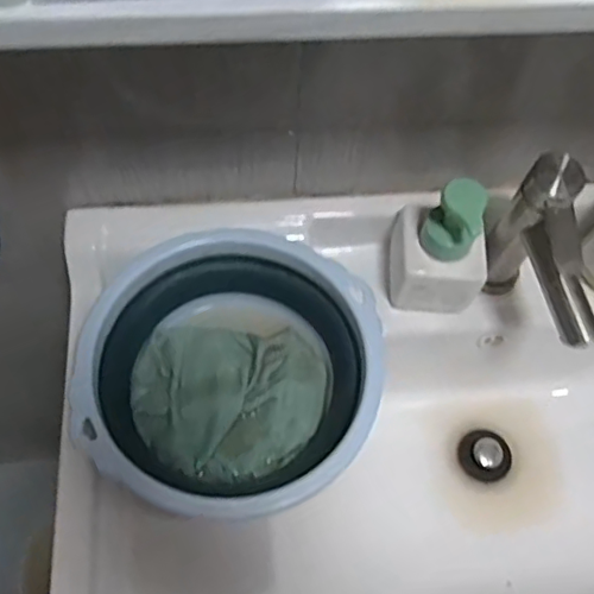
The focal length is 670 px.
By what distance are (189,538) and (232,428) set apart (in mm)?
92

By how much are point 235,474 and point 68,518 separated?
13.3 cm

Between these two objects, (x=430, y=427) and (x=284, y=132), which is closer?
(x=284, y=132)

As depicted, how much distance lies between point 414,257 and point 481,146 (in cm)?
15.1

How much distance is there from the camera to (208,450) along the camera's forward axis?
0.560 meters

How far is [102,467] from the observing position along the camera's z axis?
19.35 inches

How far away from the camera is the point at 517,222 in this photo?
578 millimetres

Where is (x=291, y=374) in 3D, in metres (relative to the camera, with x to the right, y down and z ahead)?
(-0.005, 0.069, 0.595)

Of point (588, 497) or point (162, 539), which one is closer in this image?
point (162, 539)

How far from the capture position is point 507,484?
71.7 cm

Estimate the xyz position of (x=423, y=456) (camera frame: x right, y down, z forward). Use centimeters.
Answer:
(13.8, 17.4, 73.5)

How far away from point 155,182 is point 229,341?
158 mm

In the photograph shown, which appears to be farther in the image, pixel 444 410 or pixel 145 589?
pixel 444 410

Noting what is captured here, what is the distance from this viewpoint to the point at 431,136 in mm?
637

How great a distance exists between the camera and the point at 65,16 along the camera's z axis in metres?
0.315

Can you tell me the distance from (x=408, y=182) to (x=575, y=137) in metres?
0.174

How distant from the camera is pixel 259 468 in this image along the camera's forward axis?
1.836 feet

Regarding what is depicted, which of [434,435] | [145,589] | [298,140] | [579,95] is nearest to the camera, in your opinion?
[145,589]

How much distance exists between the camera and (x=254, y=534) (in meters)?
0.553

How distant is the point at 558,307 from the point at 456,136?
0.669 ft

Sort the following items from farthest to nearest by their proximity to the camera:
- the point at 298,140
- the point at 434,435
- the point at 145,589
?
the point at 434,435, the point at 298,140, the point at 145,589

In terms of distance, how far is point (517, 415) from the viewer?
0.723 metres

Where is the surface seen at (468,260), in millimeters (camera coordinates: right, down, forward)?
(151, -32, 591)
